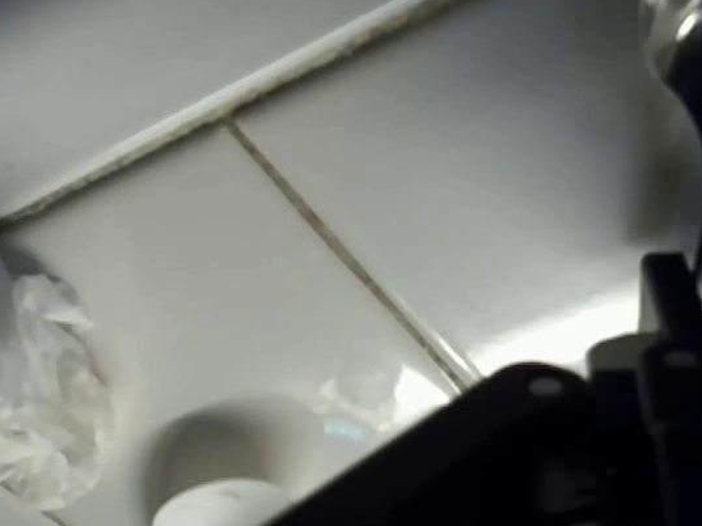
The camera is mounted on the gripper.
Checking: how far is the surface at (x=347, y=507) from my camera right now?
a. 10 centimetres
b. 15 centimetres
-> a
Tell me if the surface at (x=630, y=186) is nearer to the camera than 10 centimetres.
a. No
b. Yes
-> a
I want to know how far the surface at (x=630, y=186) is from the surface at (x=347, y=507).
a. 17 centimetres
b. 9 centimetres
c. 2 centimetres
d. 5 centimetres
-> b
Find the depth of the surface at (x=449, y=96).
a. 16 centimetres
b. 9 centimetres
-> a
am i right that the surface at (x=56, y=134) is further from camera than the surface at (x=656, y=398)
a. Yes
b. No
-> a
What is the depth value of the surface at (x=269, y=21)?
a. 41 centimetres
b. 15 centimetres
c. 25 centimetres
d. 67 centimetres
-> b
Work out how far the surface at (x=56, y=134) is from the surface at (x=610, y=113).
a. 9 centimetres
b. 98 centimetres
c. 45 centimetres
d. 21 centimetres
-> a
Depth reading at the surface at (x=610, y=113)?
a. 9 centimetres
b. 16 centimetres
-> b
